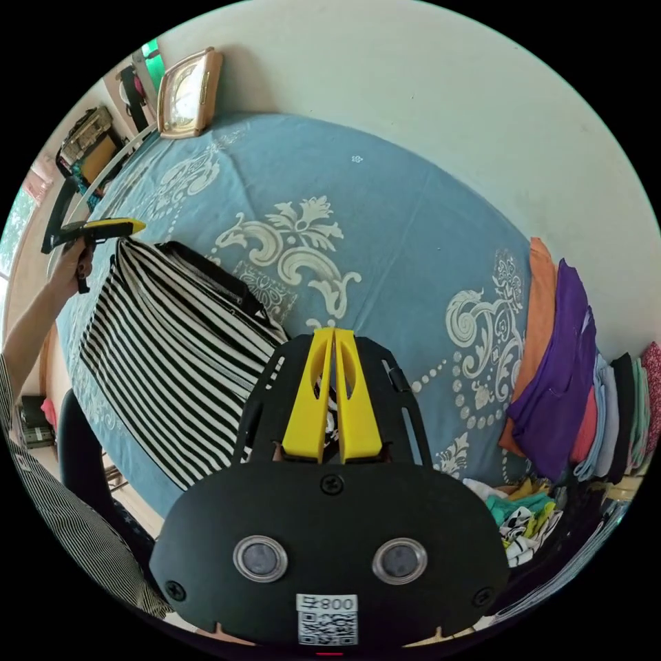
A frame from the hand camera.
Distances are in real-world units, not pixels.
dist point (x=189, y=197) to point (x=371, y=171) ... 47 cm.
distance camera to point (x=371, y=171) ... 35 cm.
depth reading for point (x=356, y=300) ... 32 cm.
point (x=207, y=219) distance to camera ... 34 cm.
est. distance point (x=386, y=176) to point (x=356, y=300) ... 33 cm.
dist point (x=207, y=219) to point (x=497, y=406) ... 75 cm.
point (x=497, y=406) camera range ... 30 cm.
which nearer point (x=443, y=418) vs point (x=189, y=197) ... Point (x=443, y=418).
